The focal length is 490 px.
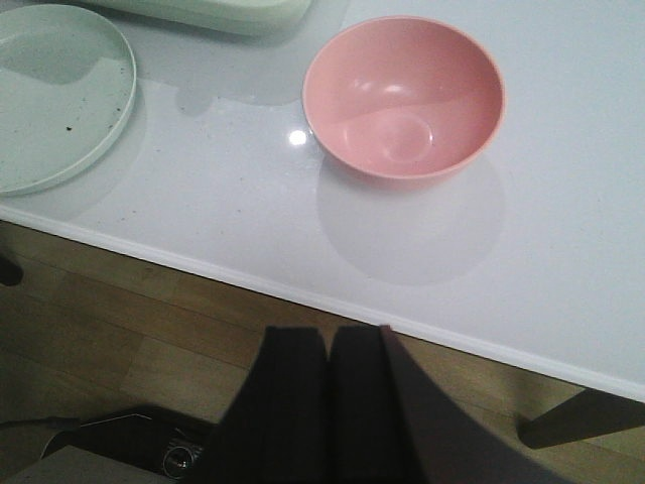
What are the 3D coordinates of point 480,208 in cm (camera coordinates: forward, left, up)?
(35.9, -11.6, 1.6)

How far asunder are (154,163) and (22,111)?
0.402 feet

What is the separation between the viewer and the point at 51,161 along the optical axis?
38.1 centimetres

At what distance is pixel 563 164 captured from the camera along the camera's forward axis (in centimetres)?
37.0

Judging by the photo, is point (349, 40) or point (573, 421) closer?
point (349, 40)

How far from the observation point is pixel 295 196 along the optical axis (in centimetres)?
37.0

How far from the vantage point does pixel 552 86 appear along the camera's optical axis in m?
0.400

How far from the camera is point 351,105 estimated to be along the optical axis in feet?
1.246

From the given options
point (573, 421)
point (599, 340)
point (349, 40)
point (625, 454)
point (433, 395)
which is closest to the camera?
point (433, 395)

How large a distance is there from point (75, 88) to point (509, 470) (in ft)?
1.437

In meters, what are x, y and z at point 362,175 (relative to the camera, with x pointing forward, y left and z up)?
(0.320, -0.028, 0.035)

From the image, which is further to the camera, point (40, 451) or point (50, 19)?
point (40, 451)

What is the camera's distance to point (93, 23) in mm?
424

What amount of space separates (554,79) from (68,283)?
3.692ft

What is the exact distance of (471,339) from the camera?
31.4 cm

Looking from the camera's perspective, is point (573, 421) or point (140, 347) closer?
point (573, 421)

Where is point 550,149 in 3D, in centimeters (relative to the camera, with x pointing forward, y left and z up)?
(37.6, -17.4, 6.1)

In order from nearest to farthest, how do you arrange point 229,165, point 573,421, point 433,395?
point 433,395 < point 229,165 < point 573,421

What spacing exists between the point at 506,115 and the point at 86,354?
1.043m

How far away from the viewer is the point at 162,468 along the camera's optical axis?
94.5cm

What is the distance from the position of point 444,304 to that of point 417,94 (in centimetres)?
16.5

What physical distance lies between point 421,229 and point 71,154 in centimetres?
27.1

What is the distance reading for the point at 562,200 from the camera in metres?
0.358
